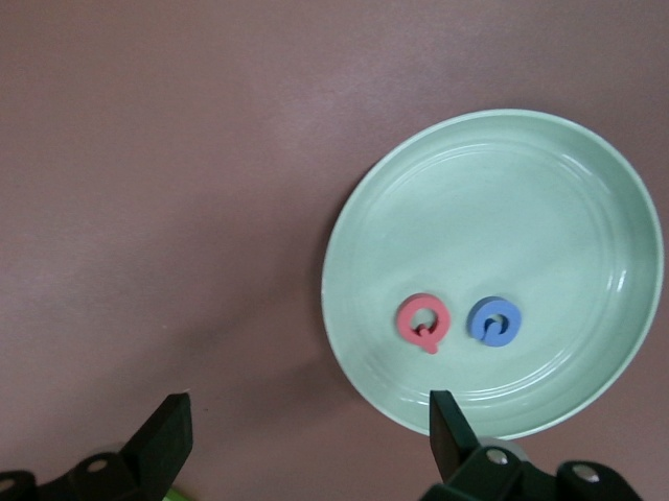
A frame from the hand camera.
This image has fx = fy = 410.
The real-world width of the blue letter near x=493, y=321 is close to 33 mm.
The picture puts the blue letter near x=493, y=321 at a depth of 253 mm.
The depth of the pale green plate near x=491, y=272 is 253 mm.
